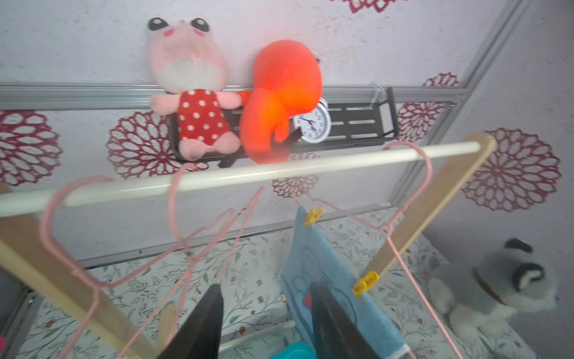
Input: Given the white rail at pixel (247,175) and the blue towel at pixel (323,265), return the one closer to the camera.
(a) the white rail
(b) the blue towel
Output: a
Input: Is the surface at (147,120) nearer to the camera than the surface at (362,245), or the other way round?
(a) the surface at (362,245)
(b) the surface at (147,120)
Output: b
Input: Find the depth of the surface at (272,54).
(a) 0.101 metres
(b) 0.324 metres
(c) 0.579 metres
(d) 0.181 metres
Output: b
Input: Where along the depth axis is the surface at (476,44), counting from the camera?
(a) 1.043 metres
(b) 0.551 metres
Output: b
